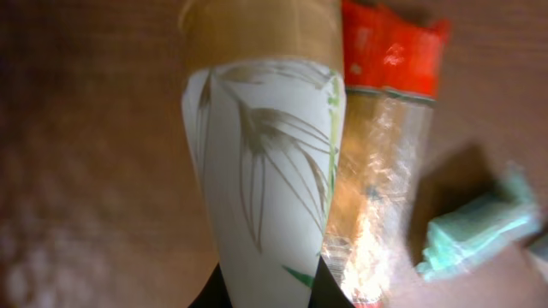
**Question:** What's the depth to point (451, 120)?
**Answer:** 259mm from the camera.

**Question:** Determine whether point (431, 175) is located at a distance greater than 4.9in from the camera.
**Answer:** yes

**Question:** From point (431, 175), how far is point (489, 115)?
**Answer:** Around 81mm, point to point.

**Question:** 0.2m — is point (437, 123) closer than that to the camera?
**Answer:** no

